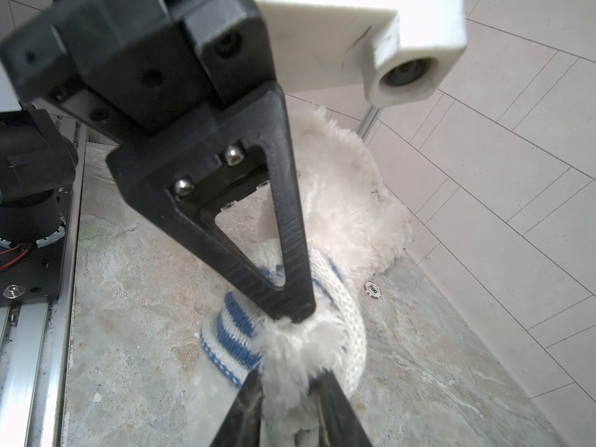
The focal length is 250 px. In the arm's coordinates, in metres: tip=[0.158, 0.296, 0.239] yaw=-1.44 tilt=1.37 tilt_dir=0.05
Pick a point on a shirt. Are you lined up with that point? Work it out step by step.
Shirt: pixel (234, 329)
Spot straight below the gripper: (282, 384)
Error right in the image ~ -0.020 m
Error up in the image ~ 0.021 m
Image right, in the arm's axes = (cos(yaw), sin(yaw)) = (cos(-1.44), sin(-1.44)) = (0.130, -0.991)
Image up, in the arm's axes = (-sin(yaw), cos(yaw)) = (0.991, 0.130)
Move = error right * image right + error up * image up = -0.020 * (0.130, -0.991) + 0.021 * (0.991, 0.130) = (0.018, 0.023) m
Goal = tip + move = (0.158, 0.296) + (0.018, 0.023) = (0.176, 0.319) m
Distance to move = sqrt(0.018**2 + 0.023**2) = 0.029 m
Lined up (within 0.02 m)? 0.029 >= 0.02, so no
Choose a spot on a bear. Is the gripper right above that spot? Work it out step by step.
Bear: pixel (346, 201)
Spot straight below the gripper: (282, 384)
Error right in the image ~ 0.029 m
Error up in the image ~ 0.091 m
Image right, in the arm's axes = (cos(yaw), sin(yaw)) = (cos(-1.44), sin(-1.44)) = (0.130, -0.991)
Image up, in the arm's axes = (-sin(yaw), cos(yaw)) = (0.991, 0.130)
Move = error right * image right + error up * image up = 0.029 * (0.130, -0.991) + 0.091 * (0.991, 0.130) = (0.094, -0.017) m
Goal = tip + move = (0.158, 0.296) + (0.094, -0.017) = (0.252, 0.279) m
Distance to move = sqrt(0.094**2 + (-0.017)**2) = 0.096 m
Lined up (within 0.02 m)? 0.096 >= 0.02, so no
